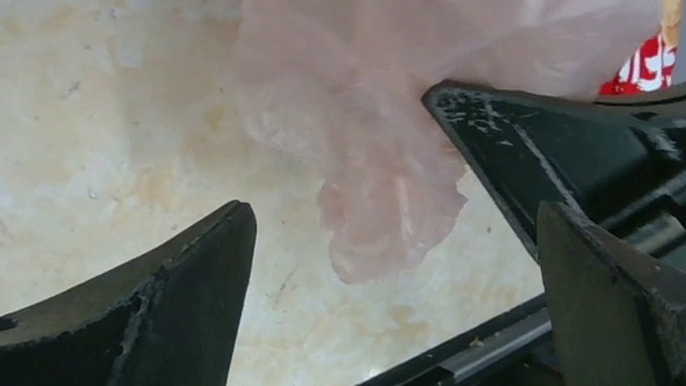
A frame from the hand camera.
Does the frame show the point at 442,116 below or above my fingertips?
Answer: Above
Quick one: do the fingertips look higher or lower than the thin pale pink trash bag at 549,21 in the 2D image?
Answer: Lower
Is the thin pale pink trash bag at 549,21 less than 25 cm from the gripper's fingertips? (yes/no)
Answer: Yes
